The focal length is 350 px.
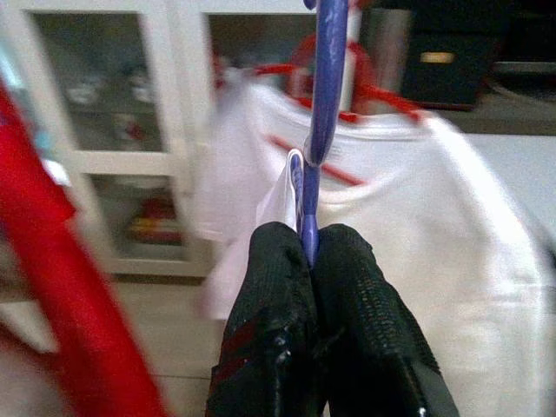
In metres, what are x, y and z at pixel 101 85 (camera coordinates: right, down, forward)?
(-0.446, -0.301, 0.872)

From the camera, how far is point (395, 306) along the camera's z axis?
62 mm

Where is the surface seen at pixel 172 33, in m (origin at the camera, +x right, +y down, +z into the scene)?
(-0.214, -0.346, 0.699)

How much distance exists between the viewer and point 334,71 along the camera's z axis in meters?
0.068

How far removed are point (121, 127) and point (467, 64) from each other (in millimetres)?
907

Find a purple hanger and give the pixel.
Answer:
[326,88]

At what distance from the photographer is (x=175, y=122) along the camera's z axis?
2.761 ft

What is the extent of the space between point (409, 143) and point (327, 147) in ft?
0.849

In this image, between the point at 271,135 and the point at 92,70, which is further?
the point at 92,70

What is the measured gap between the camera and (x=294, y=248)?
80 mm

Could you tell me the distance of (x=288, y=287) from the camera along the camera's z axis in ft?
0.211

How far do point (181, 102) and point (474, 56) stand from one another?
726 millimetres

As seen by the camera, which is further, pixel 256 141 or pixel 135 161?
pixel 135 161

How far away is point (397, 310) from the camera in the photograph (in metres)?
0.061

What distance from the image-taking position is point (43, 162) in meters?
0.224

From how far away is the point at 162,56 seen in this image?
2.445ft

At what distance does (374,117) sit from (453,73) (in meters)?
0.714

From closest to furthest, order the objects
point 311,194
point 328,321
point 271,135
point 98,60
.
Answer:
point 328,321, point 311,194, point 271,135, point 98,60
